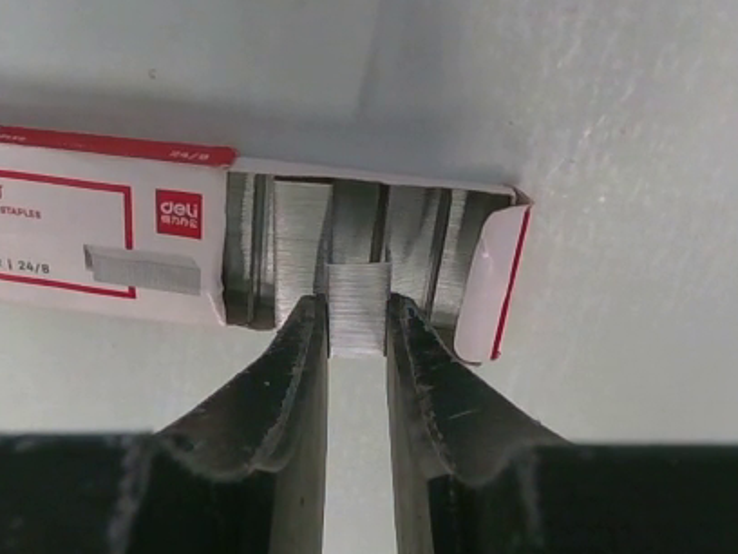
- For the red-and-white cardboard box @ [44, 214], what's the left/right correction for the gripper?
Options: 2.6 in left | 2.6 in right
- 2.6 in left
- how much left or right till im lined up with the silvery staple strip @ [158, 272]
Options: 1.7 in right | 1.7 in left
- 1.7 in left
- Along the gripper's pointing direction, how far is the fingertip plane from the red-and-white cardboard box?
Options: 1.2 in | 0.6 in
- 0.6 in
